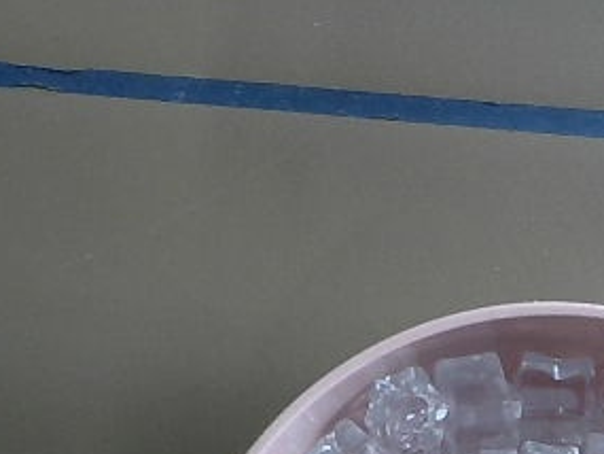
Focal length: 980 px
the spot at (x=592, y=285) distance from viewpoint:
34.6 cm.
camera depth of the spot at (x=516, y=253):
35.1 cm.
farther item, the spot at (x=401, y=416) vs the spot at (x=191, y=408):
The spot at (x=191, y=408).
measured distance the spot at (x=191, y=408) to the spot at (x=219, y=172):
8.7 cm.
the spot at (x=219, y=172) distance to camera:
37.1 cm.
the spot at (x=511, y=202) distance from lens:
35.2 cm.
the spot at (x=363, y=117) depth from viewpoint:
36.3 cm.
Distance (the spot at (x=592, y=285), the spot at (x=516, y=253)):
2.9 cm.
